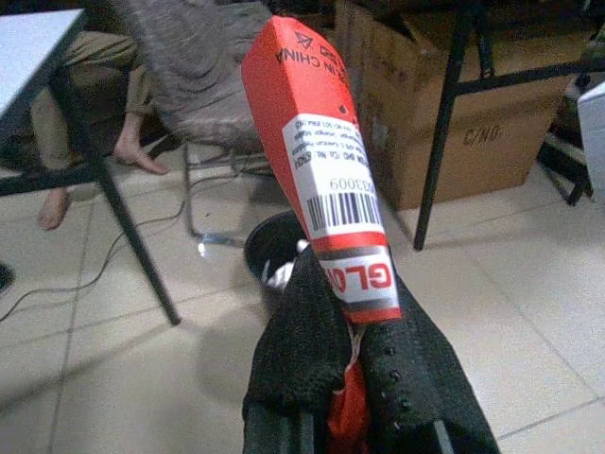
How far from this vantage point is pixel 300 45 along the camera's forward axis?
0.234ft

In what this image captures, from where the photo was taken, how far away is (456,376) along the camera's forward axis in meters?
0.061

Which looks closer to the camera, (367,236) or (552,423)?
(367,236)

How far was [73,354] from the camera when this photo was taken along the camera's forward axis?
3.054 ft

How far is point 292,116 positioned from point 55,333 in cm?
114.2

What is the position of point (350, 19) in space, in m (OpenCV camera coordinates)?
(0.150, -0.703, 1.299)

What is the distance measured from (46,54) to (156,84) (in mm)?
433

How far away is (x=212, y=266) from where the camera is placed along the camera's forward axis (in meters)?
1.108

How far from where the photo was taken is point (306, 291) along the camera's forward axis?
0.069 m

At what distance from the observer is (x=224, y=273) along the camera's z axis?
108.6cm

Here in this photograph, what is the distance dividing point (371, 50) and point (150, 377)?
1097 millimetres

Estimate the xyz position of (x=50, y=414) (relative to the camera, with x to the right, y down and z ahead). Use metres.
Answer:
(-0.555, 0.407, 0.837)

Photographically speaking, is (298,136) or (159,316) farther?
(159,316)

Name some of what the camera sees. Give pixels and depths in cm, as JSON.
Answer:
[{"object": "bin", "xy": [275, 259], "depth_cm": 92.3}]

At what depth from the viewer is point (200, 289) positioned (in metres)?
1.051

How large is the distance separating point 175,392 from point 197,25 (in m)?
0.897

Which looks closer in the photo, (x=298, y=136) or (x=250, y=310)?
(x=298, y=136)

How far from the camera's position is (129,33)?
2.672 ft
